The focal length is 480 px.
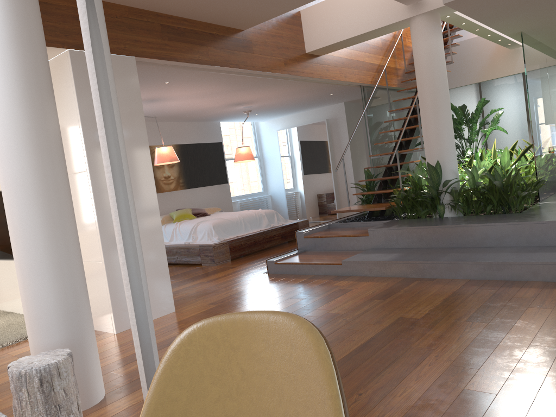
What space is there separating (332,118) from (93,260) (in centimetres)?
680

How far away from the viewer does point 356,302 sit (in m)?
3.79

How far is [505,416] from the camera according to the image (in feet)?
6.28

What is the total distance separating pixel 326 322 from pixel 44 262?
188cm

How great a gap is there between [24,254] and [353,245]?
143 inches

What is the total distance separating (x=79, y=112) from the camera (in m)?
3.76

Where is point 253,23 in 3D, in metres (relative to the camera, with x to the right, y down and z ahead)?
(-0.26, -1.96, 5.08)

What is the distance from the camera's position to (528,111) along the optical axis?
8.54 meters

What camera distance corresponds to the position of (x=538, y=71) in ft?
19.0

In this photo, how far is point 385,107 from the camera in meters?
7.97

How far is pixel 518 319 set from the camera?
294 centimetres

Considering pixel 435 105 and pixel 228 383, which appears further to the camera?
pixel 435 105

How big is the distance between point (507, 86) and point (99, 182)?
7.66 meters

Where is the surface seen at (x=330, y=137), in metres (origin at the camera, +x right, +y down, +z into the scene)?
(1.07, -1.45, 9.84)

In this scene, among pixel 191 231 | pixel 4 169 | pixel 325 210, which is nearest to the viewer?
pixel 4 169

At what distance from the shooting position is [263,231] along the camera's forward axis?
7298 mm

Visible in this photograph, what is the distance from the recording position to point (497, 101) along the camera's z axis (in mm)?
8840

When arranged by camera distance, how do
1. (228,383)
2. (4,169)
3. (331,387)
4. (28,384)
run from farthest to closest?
1. (4,169)
2. (28,384)
3. (228,383)
4. (331,387)

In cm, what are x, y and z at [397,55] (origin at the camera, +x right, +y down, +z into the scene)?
(204, -261, 820)

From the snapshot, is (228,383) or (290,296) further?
(290,296)

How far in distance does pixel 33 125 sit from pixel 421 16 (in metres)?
4.23

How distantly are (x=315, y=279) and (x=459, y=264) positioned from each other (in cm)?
140

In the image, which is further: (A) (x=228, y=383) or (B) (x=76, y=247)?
(B) (x=76, y=247)
